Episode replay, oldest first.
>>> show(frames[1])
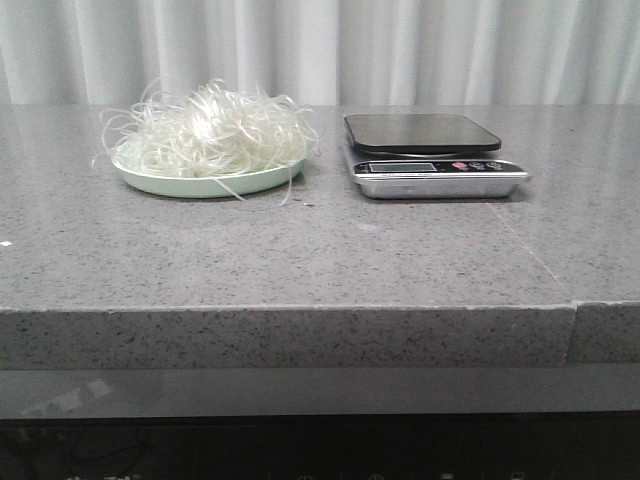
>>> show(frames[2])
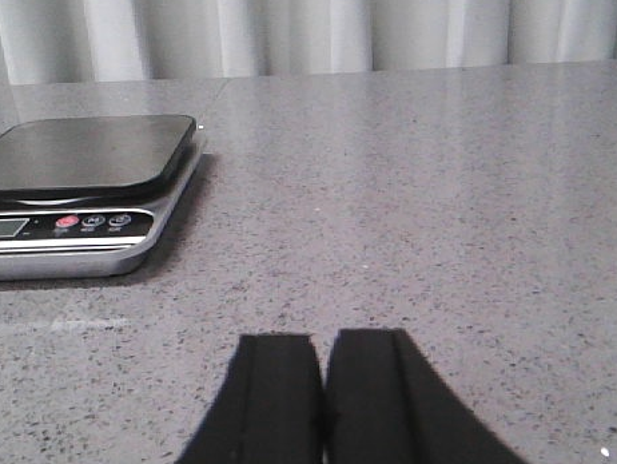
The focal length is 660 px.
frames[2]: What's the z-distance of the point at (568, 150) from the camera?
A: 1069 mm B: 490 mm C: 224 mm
B
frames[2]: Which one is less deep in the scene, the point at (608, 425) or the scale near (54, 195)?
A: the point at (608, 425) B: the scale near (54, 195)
A
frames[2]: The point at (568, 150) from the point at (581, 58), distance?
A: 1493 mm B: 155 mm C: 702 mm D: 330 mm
D
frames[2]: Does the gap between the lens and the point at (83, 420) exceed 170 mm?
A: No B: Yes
B
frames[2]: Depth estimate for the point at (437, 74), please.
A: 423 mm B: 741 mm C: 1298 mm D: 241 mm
B
